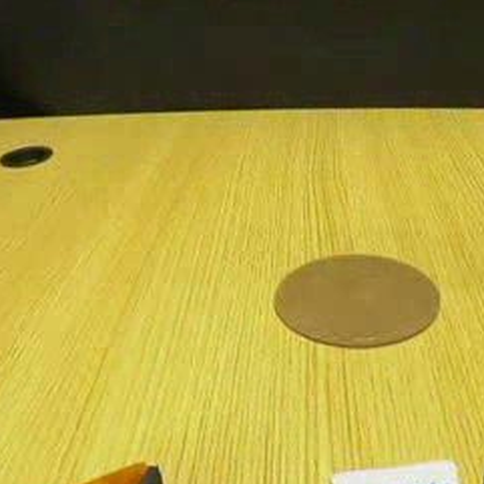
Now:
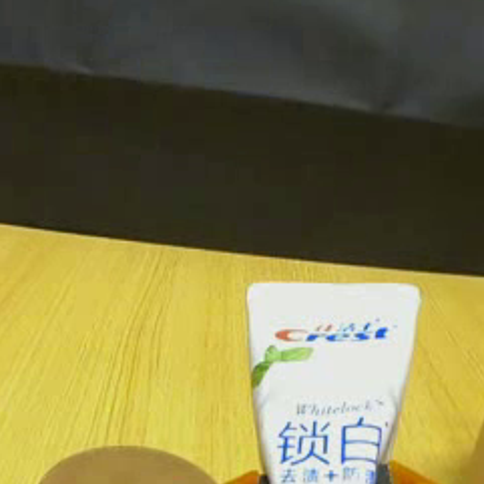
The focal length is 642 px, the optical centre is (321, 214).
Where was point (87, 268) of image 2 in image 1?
[260, 135]
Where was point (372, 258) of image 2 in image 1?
out of view
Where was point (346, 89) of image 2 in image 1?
out of view
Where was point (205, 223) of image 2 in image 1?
[357, 87]
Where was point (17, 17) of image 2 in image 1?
out of view
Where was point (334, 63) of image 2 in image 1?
out of view
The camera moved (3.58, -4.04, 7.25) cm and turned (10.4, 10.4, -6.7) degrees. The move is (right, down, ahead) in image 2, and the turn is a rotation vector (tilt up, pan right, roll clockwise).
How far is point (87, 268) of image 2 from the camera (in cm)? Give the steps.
In image 1: (260, 135)
Lens distortion: too large to triangulate
Depth ≈ 51.5 cm
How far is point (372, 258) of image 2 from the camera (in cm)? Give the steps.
In image 1: out of view, so can't triangulate
Depth ≈ 63.1 cm
